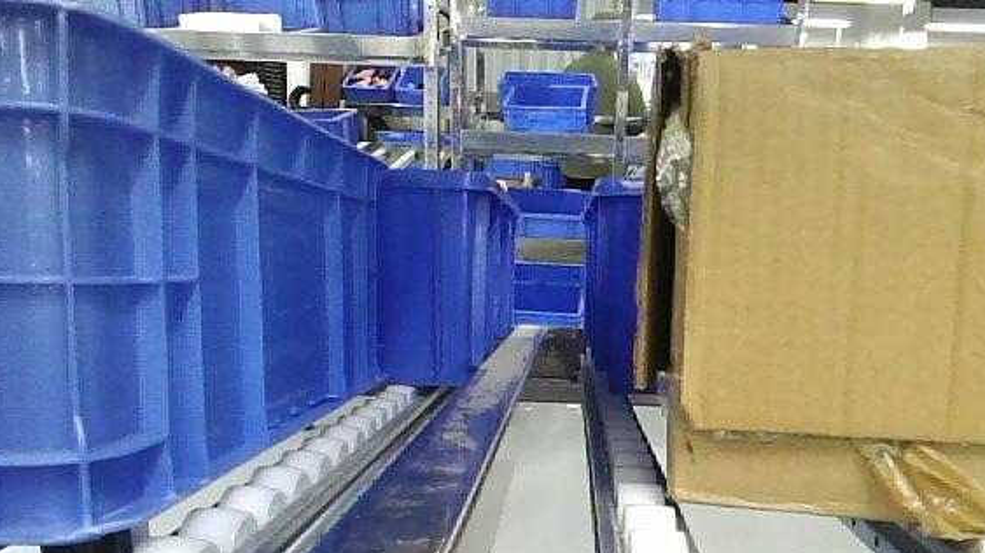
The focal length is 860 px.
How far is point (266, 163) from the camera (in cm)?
40.0
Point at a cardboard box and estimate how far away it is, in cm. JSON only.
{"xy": [886, 275], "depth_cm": 34.1}
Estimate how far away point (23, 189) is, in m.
0.253
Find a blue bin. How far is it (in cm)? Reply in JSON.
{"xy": [186, 228], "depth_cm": 31.8}
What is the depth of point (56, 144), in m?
0.254
